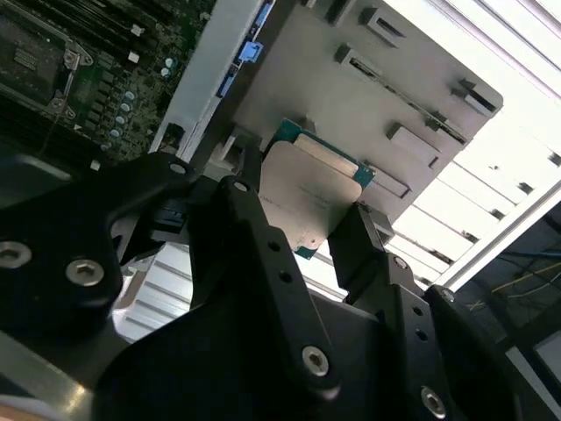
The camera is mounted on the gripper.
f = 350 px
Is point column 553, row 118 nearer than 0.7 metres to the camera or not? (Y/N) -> Y
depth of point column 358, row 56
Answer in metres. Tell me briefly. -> Roughly 0.290 metres from the viewpoint.
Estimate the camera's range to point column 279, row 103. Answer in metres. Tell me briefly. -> Looks like 0.332 metres.
